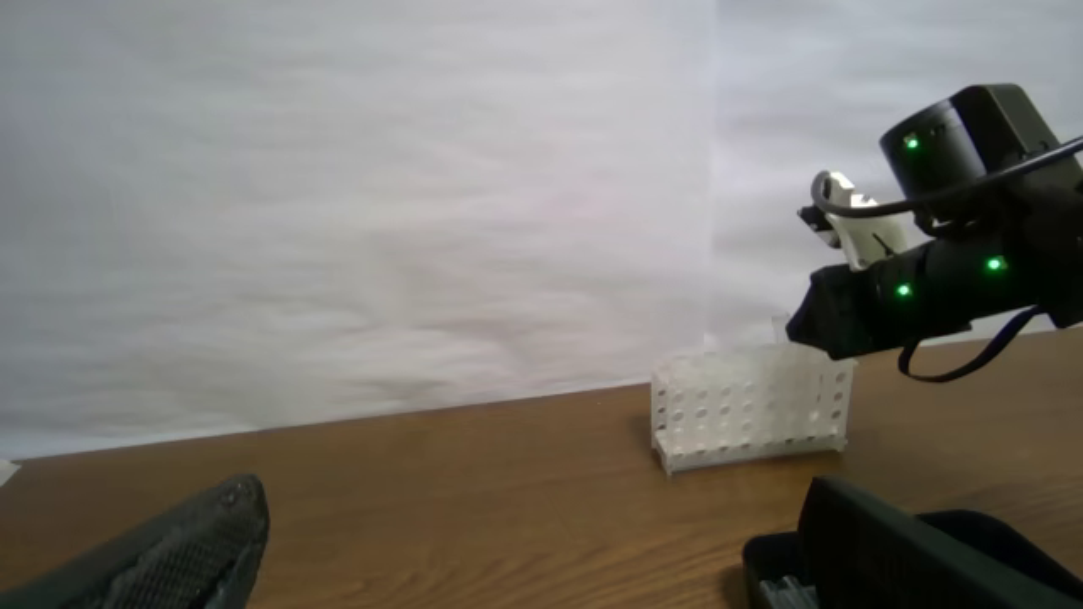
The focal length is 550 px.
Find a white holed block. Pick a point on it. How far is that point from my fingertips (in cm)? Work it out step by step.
Where the fingertips would meet: pixel (531, 508), depth ≈ 9.6 cm
White holed block: pixel (750, 408), depth ≈ 50.8 cm
Ahead = object depth − fingertip depth = 50.8 − 9.6 = 41.2 cm
Right of the fingertips ≈ 20.5 cm
Down from the fingertips ≈ 6.0 cm
Total distance = √(ahead² + right² + down²) = √(41.2² + 20.5² + 6.0²) = 46.4 cm
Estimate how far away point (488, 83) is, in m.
0.56
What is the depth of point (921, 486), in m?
0.47
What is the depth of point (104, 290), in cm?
57.5
